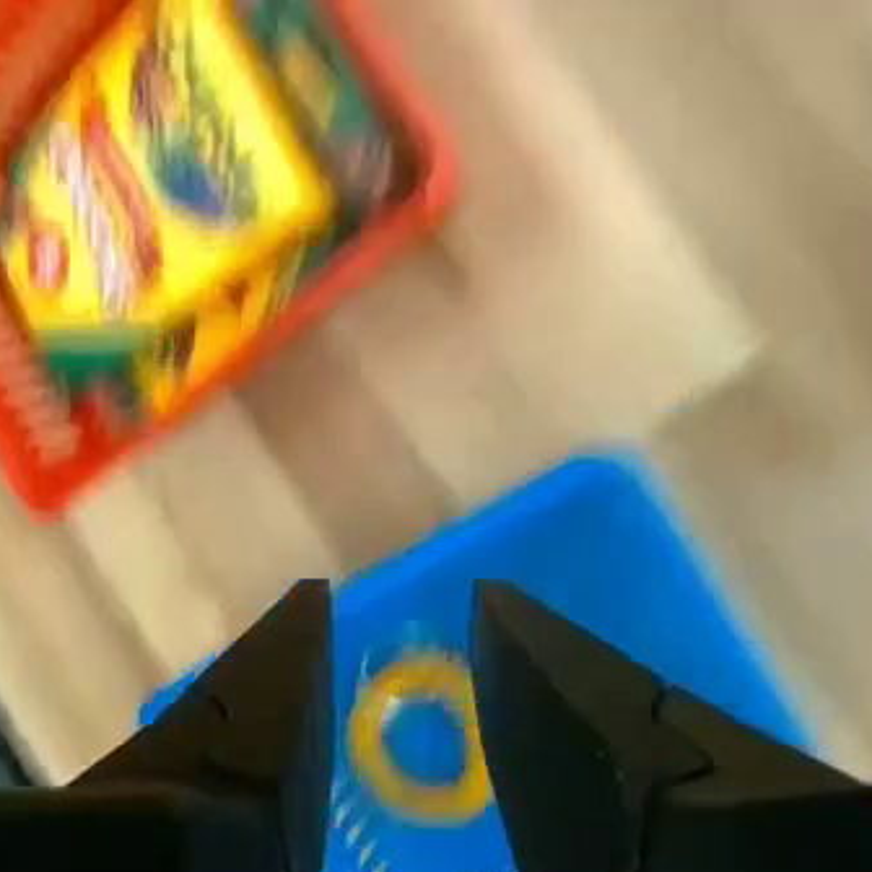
To get to the yellow crayon box seen at (167, 182), must the blue basket seen at (574, 538) move right or left in the picture? left
Retreating from the yellow crayon box seen at (167, 182): gripper down or up in the image? down
In screen terms, is the blue basket seen at (574, 538) up or down from the yellow crayon box seen at (167, 182)? down
